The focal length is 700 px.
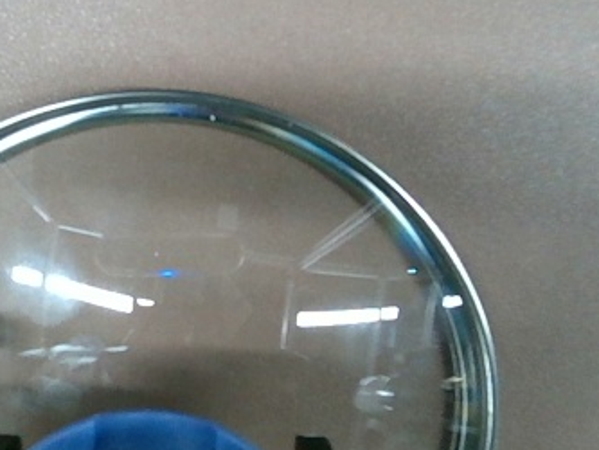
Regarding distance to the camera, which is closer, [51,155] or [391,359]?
[51,155]

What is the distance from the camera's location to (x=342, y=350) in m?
0.18

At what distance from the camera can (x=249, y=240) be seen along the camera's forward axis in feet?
0.57

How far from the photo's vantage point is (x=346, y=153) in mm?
174

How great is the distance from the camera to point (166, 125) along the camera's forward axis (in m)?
0.17

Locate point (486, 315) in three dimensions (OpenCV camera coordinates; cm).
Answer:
(4.8, 2.4, 19.2)

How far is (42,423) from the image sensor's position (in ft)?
0.58

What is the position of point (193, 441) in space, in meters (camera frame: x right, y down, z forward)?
(-0.019, 0.038, 0.122)

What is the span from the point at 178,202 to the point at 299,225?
30 millimetres

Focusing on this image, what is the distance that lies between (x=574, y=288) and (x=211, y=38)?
11.5cm

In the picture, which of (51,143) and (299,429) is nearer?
(51,143)

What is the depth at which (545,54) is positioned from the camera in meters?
0.18

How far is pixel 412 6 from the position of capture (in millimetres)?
173

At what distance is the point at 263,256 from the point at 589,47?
0.10m

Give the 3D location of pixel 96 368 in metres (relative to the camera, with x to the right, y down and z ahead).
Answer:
(-0.053, 0.037, 0.175)

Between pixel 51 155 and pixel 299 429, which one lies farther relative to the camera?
pixel 299 429

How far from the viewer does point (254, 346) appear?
179 mm

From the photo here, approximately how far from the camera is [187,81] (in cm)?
16.8

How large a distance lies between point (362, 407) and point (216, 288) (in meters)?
0.05
